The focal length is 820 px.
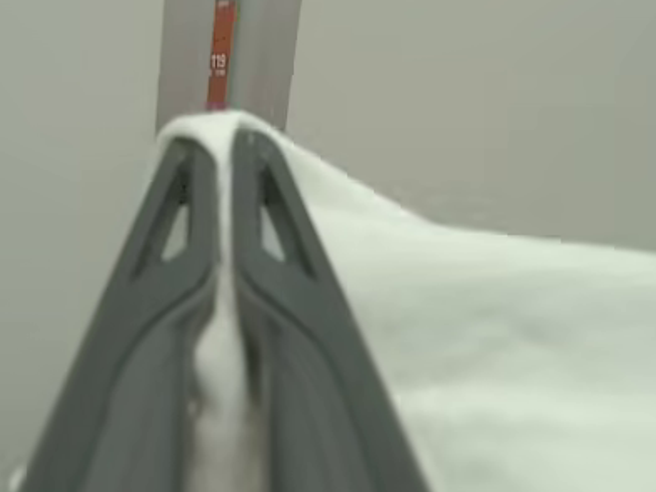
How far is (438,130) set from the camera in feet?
1.80

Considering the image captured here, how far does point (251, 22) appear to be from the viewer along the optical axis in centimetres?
47.1

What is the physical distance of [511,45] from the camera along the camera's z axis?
0.54 meters

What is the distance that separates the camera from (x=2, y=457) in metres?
0.53

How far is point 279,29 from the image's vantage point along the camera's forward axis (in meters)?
0.48

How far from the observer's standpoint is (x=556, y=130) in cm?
58.5

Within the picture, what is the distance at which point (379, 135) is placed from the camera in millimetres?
534

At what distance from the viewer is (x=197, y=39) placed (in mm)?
459
